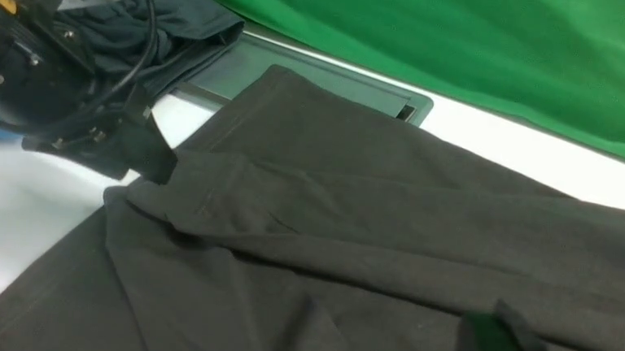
Next, the distance between the spot at <158, 190> and the spot at <194, 136>. Measure in inches. Just the number. Answer: 2.9
The spot at <351, 332> is how far from the spot at <264, 299>, in inches? Just the number. Answer: 2.7
What's the camera's distance to the spot at <264, 299>, in inches? Just the number. Answer: 21.0
The spot at <79, 210> is how far from the camera, in inches? Just the number. Answer: 23.4
